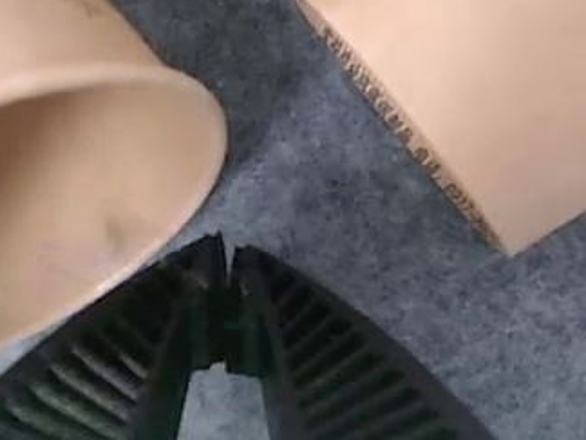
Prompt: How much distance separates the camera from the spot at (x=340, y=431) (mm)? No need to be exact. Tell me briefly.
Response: Roughly 95 mm from the viewpoint.

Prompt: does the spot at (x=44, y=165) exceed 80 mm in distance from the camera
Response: Yep

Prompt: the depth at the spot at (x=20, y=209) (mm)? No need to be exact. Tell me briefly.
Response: It's 153 mm away.

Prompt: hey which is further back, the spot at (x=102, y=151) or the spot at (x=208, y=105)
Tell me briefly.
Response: The spot at (x=102, y=151) sits farther back.

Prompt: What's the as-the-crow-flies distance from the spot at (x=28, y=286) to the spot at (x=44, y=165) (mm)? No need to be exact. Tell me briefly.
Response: Roughly 23 mm.

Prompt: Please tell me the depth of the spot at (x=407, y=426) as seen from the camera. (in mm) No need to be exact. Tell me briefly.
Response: I'd estimate 95 mm.

